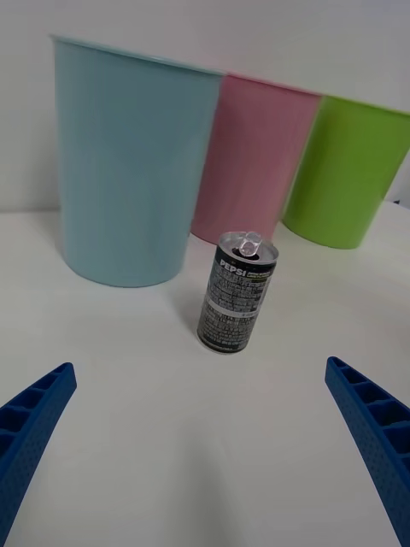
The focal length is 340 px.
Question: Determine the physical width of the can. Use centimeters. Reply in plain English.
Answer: Something like 5cm.

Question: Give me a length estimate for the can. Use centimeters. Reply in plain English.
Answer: Around 11cm long.

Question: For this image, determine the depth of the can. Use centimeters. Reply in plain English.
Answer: Approximately 28cm.

